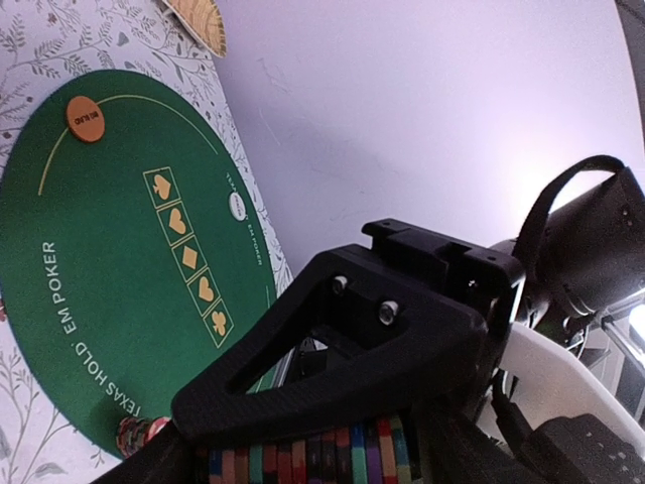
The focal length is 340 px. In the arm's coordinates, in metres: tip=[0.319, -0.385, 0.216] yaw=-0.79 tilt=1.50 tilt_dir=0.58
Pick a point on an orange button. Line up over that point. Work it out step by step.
Orange button: at (86, 121)
Going straight down, the gripper lands at: (320, 411)
Error right in the picture ≈ -0.104 m
Error up in the picture ≈ 0.231 m
Picture right, in the arm's axes = (cos(yaw), sin(yaw)) = (cos(-0.79), sin(-0.79)) = (0.704, -0.710)
Picture up, in the arm's axes = (-sin(yaw), cos(yaw)) = (0.710, 0.704)
Move = error right · picture right + error up · picture up = -0.104 · (0.704, -0.710) + 0.231 · (0.710, 0.704) = (0.091, 0.236) m
New position = tip + move = (0.319, -0.385) + (0.091, 0.236) = (0.410, -0.149) m
Length of the move = √(0.091² + 0.236²) = 0.253 m
Lined up before the move (within 0.02 m)? 0.253 ≥ 0.02, so no
